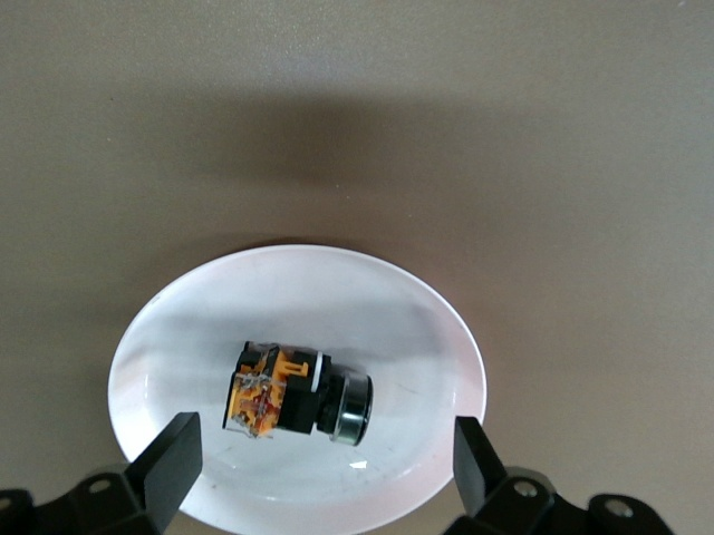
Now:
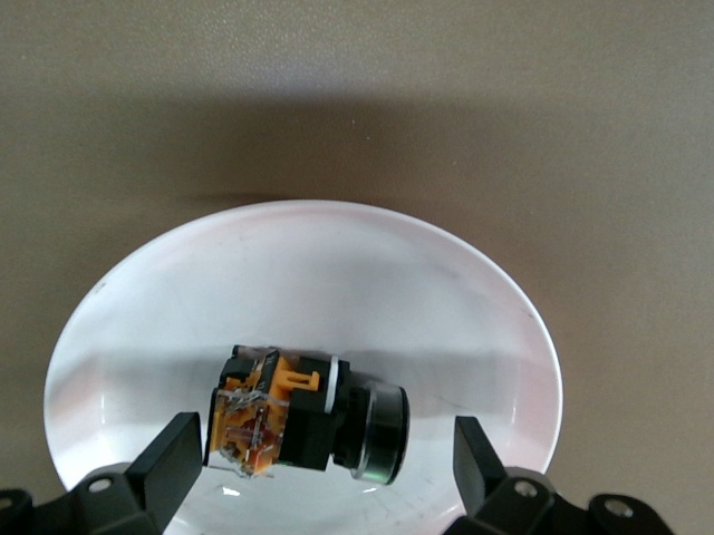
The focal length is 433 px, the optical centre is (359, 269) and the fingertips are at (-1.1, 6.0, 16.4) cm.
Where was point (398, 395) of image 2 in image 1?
[366, 381]
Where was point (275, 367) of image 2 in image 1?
[276, 358]
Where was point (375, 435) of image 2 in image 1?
[347, 410]
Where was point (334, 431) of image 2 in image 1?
[318, 405]
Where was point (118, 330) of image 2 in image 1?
[161, 329]
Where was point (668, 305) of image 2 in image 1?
[571, 320]
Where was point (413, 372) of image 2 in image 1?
[378, 365]
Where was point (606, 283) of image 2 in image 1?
[523, 302]
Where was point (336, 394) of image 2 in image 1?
[320, 379]
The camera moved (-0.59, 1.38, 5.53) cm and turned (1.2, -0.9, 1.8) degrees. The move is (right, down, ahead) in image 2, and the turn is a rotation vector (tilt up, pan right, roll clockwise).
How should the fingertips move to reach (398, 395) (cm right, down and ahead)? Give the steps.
Match in image 1: (366, 381)
Lens distortion: small, but the shift is too small to rely on once the turn is undone
Depth by eye ~ 15.5 cm
Right of the camera = (x - centre x) * depth / focal length = (398 - 359) * 15.5 / 433 = 1.4 cm
Down from the camera = (y - centre y) * depth / focal length = (395 - 269) * 15.5 / 433 = 4.5 cm
From the fingertips = (right, down, depth) - fingertips = (1.4, 4.5, 15.5) - (-1.1, 6.0, 16.4) = (2.5, -1.5, -0.9) cm
Between the fingers? maybe
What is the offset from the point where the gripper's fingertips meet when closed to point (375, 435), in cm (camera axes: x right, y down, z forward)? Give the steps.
Match in image 1: (347, 410)
Lens distortion: small
With the camera's turn undone = (347, 410) rotated by (-1.2, 0.9, -1.8) degrees = (358, 420)
Shift in x = 358 - 375 = -17 px
Pixels from centre = 358 - 359 = -1 px
Depth = (focal length * move right - pixels from centre * move ahead) / shift = (433 * (-0.59) - (-1) * 5.53) / (-17) = (-255.47 - (-5.53)) / (-17) = -249.94 / (-17) = 14.7 cm
Right of the camera = (x - centre x) * depth / focal length = (375 - 359) * 14.7 / 433 = 0.5 cm
Down from the camera = (y - centre y) * depth / focal length = (435 - 269) * 14.7 / 433 = 5.6 cm
From the fingertips = (right, down, depth) - fingertips = (0.5, 5.6, 14.7) - (-1.1, 6.0, 16.4) = (1.6, -0.4, -1.7) cm
Between the fingers? yes
